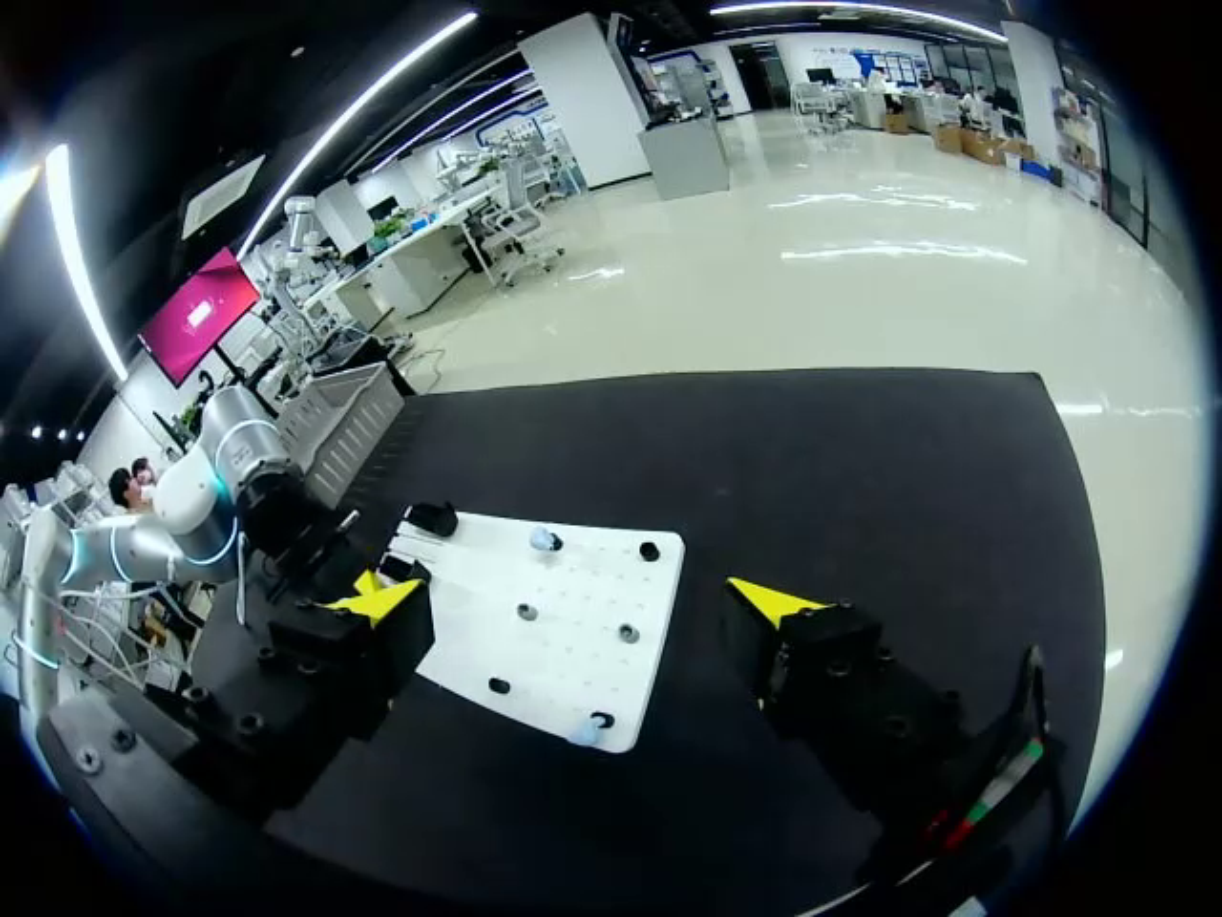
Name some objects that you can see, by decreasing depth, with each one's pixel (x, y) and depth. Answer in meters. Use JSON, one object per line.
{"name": "white desk", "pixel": [356, 295], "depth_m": 3.813}
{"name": "white office chair", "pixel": [516, 230], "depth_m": 2.846}
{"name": "gray plastic crate", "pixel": [337, 421], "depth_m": 0.483}
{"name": "black plastic part", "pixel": [438, 520], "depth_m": 0.354}
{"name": "white perforated board", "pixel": [547, 627], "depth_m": 0.270}

